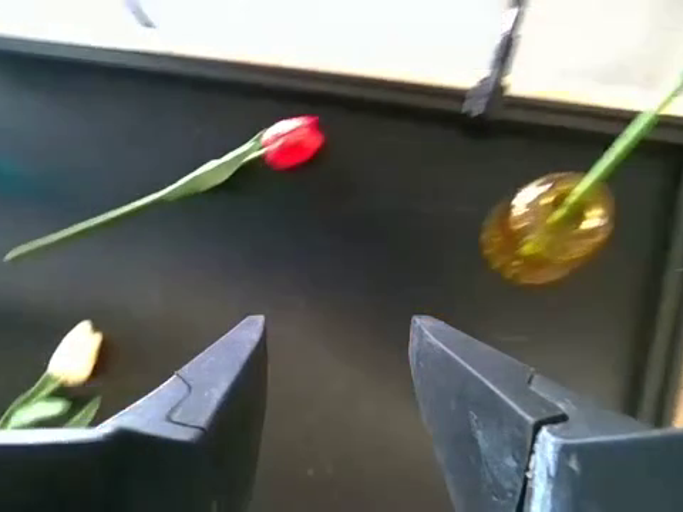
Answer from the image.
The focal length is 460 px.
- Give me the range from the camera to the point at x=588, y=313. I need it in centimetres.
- ~34.6 centimetres
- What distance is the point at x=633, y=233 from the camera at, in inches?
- ~13.7 inches
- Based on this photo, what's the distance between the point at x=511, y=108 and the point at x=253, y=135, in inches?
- ~8.4 inches
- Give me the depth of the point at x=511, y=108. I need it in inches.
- ~14.2 inches
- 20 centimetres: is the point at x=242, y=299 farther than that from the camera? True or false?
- true
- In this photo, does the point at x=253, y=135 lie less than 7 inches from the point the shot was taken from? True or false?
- false
